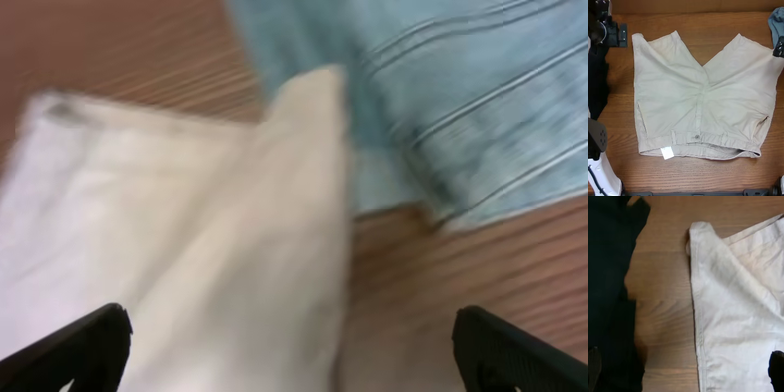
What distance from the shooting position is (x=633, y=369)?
0.985 ft

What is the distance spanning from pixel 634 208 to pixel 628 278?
0.12m

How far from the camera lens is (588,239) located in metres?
0.29

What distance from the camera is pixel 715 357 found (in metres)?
0.32

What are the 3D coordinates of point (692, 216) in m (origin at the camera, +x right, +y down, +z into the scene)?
(0.012, -0.143, 0.329)

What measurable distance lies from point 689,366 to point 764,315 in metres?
0.17

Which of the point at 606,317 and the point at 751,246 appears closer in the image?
the point at 606,317

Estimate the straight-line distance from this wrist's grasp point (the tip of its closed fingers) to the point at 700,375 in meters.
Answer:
0.26

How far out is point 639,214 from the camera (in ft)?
1.03

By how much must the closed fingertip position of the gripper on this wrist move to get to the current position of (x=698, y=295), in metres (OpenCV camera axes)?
(0.023, -0.032, 0.230)

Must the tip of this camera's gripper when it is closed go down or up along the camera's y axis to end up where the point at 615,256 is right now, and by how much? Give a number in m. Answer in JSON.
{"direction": "up", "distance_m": 0.098}

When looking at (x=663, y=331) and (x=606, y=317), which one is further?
(x=663, y=331)

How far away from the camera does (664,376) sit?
0.32 metres

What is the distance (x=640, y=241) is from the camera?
12.76 inches

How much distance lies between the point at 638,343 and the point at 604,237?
0.19m

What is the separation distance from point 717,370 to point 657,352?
116 millimetres

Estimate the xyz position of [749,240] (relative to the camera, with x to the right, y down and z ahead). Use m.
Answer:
(0.120, -0.101, 0.331)

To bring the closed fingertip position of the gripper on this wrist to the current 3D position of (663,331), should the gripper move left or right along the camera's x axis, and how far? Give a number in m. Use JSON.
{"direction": "left", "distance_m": 0.040}

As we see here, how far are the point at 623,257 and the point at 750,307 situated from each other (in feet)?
0.80

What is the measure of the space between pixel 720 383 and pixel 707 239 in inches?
10.46

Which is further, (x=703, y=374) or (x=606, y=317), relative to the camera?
(x=703, y=374)

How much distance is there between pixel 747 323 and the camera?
328 millimetres

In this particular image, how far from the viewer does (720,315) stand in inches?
12.84

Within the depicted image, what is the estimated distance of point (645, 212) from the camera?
1.047 ft

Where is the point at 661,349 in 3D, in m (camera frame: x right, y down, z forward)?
(-0.044, 0.101, 0.321)
